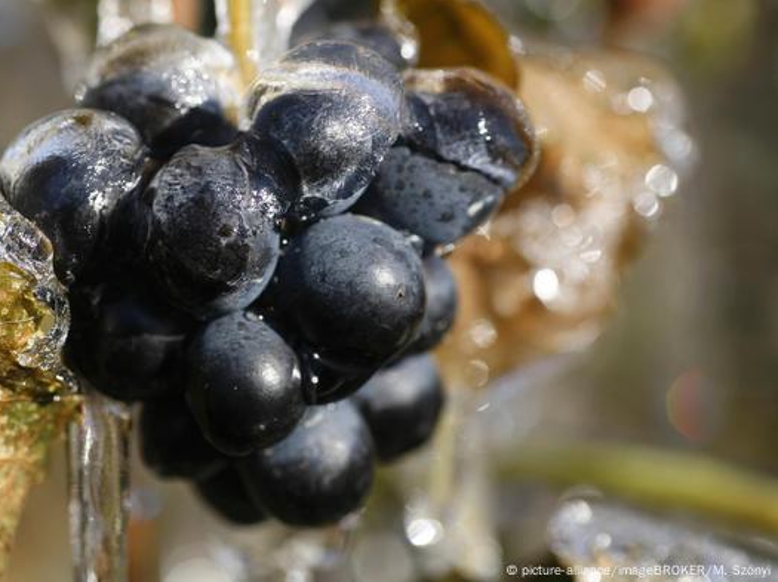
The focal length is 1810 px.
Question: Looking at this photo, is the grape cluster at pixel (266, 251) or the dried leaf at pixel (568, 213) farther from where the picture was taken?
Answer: The dried leaf

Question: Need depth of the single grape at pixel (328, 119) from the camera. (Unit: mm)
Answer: 150 millimeters

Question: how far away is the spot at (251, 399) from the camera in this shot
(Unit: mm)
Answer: 152 millimeters

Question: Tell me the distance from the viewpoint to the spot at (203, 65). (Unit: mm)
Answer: 166 millimeters

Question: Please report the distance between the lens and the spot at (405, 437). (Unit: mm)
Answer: 182 millimeters

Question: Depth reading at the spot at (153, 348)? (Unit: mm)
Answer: 157 millimeters

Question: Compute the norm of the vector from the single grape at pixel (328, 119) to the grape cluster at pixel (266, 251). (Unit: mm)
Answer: 12 millimeters

